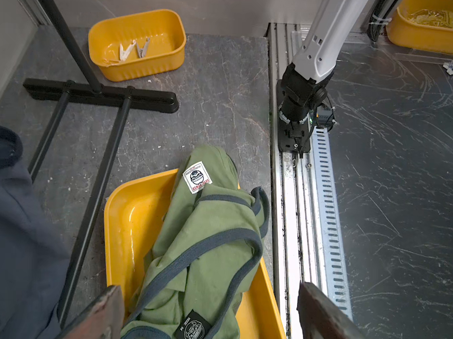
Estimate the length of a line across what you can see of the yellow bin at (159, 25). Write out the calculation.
True span: about 17.8 cm
Opposite edges: (131, 14), (143, 76)
Apparent span = sqrt((143 - 131)^2 + (76 - 14)^2) = 63 px
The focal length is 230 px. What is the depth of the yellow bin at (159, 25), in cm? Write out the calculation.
Depth = focal length * true span / apparent span = 230 * 17.8 / 63 = 65.0 cm
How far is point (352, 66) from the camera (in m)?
0.62
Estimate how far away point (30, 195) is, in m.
0.25
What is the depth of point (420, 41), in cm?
61.5
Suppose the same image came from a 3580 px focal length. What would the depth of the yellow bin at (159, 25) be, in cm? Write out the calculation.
Depth = focal length * true span / apparent span = 3580 * 17.8 / 63 = 1011.5 cm
